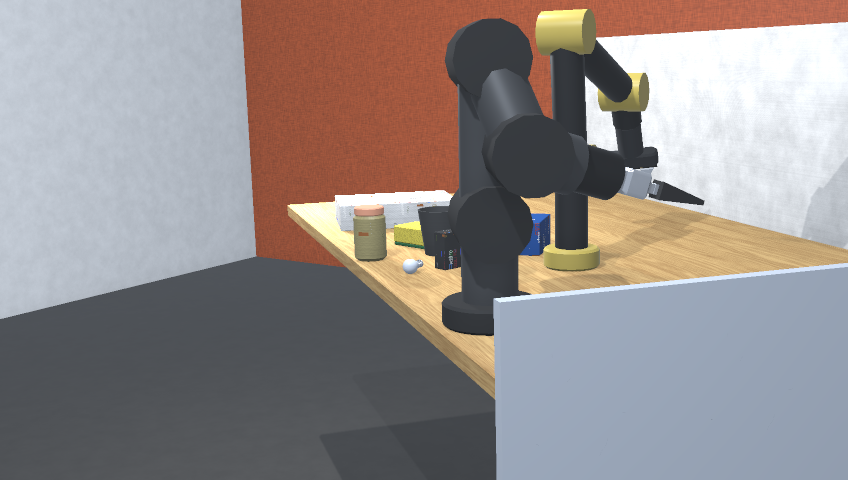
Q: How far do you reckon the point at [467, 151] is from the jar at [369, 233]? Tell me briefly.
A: Around 0.55 meters.
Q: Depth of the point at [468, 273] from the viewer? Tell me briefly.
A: I'd say 1.39 meters.
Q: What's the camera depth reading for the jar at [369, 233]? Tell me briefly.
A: Somewhere near 1.87 meters.
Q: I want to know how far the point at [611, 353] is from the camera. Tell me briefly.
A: It's 1.17 meters away.
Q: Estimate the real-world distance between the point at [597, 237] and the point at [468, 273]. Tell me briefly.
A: About 0.74 meters.
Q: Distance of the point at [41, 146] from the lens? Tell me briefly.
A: The camera is 4.63 meters from the point at [41, 146].
